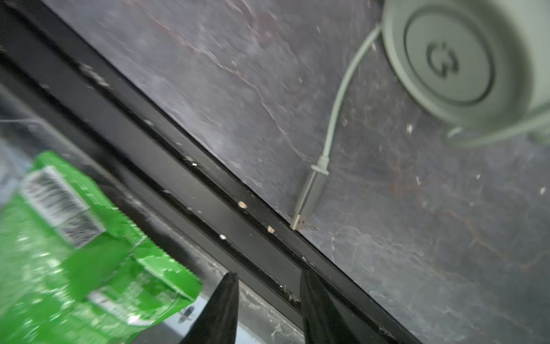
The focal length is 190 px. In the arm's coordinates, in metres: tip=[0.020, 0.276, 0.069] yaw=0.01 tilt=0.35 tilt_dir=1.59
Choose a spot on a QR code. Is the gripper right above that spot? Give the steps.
QR code: pixel (81, 230)
Going straight down, the gripper lands at: (266, 227)
Offset right in the picture ≈ -0.113 m
Offset up in the picture ≈ 0.014 m
Picture right, in the arm's axes = (cos(yaw), sin(yaw)) = (cos(0.01), sin(0.01)) = (1.000, 0.010)
Picture up, in the arm's axes = (-sin(yaw), cos(yaw)) = (-0.010, 1.000)
Move = offset right * picture right + offset up * picture up = -0.113 * (1.000, 0.010) + 0.014 * (-0.010, 1.000) = (-0.113, 0.013) m
Target = tip + move = (0.020, 0.276) + (-0.113, 0.013) = (-0.093, 0.289) m
Distance to move = sqrt((-0.113)^2 + 0.013^2) = 0.114 m
Lined up (within 0.02 m)? 0.114 >= 0.02, so no
